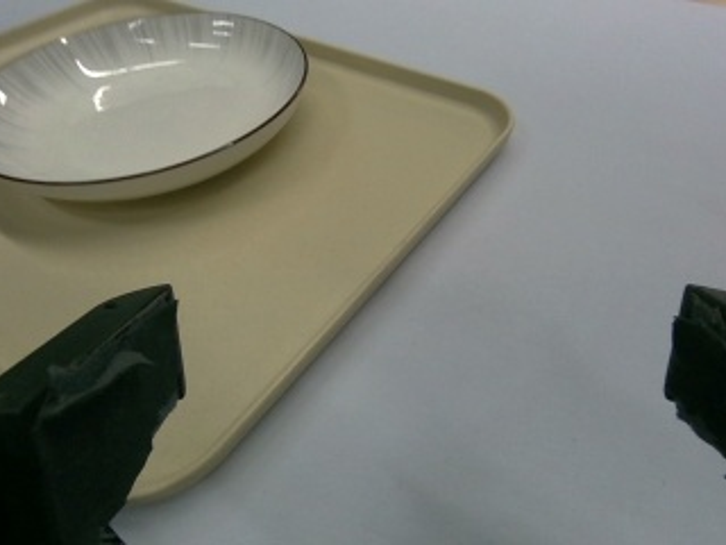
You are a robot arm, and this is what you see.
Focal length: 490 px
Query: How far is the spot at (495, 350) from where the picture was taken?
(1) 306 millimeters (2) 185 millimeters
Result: 2
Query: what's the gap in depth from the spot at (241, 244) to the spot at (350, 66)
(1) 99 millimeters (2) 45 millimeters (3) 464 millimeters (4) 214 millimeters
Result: 1
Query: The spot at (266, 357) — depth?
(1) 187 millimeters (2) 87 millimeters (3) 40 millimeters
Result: 1
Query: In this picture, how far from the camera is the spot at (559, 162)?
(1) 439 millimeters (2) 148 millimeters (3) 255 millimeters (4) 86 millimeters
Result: 3
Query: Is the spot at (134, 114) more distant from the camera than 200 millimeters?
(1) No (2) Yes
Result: 2
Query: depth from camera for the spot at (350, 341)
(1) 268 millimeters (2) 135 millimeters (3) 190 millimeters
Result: 3
